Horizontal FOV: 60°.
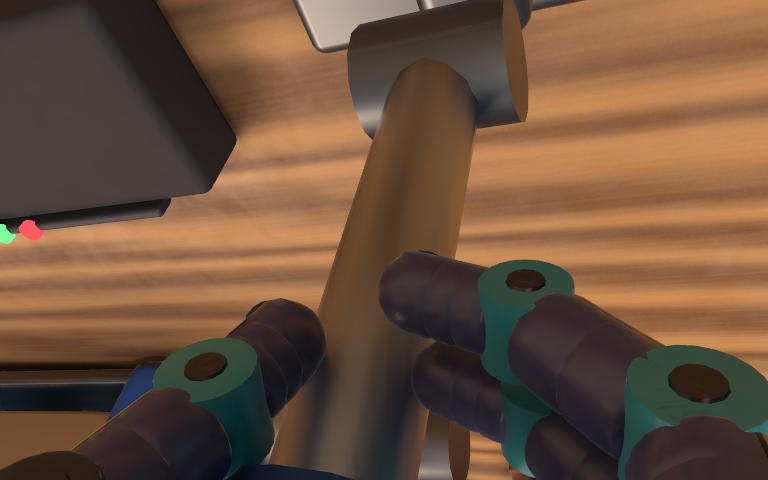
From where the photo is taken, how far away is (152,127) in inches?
15.61

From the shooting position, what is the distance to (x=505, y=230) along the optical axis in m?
0.485

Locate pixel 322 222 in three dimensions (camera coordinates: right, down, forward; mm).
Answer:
(-48, -14, 520)

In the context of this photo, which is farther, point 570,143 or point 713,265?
point 713,265

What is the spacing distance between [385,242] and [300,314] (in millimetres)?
29

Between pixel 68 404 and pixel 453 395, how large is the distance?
2.711 ft

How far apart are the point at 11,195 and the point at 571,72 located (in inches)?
15.49

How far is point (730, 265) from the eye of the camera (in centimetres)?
46.5

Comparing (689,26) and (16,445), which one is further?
(16,445)

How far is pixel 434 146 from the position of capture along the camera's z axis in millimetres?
154

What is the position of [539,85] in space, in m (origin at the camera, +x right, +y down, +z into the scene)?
(0.092, -0.091, 0.391)

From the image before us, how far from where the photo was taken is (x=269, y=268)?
57.9 centimetres

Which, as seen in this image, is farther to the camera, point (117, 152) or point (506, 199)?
point (506, 199)

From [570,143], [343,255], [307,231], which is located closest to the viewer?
[343,255]

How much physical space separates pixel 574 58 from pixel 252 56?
19.6 centimetres

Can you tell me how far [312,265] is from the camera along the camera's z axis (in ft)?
1.848

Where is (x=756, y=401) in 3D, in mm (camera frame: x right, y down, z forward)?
(38, 17, 68)

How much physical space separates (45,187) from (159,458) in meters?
0.434

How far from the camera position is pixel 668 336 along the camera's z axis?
53.6 cm

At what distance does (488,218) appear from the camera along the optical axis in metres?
0.480

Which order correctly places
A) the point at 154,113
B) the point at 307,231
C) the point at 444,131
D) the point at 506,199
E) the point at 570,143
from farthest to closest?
the point at 307,231, the point at 506,199, the point at 570,143, the point at 154,113, the point at 444,131

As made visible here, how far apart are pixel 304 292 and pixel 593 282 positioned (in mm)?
249

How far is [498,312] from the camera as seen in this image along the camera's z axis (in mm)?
91
